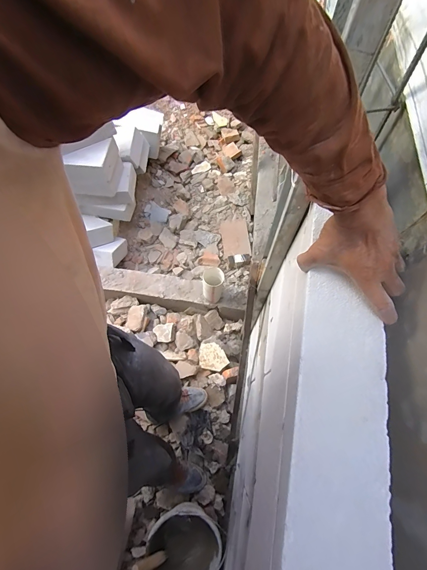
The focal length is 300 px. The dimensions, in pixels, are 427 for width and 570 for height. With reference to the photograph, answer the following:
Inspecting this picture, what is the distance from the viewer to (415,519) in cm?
34.4

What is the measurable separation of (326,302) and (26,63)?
361 millimetres

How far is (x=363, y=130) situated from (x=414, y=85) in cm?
26.8

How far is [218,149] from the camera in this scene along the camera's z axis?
7.181 ft

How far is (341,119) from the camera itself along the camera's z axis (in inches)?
9.60

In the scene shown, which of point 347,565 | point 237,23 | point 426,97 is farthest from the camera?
point 426,97

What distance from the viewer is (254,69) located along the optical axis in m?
0.200

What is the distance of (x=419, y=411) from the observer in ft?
1.146

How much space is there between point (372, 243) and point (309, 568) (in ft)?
1.058

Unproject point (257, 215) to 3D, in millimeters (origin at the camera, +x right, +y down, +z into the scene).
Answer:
(267, -419, 1788)

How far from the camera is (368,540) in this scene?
277 millimetres

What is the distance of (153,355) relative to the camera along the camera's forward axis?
2.466ft

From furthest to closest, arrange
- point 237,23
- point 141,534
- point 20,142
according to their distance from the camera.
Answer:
point 141,534 → point 237,23 → point 20,142

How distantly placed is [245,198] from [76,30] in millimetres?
1961

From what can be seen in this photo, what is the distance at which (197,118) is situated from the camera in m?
2.235

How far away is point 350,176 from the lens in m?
0.270

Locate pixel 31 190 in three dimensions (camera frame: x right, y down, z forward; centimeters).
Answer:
(-10.5, -5.5, 17.1)

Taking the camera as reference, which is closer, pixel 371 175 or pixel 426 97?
pixel 371 175

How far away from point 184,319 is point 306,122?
4.649 ft

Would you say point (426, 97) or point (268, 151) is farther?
point (268, 151)

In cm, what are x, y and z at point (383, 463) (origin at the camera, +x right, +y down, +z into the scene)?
(17.6, 18.4, 30.7)

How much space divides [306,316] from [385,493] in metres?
0.193
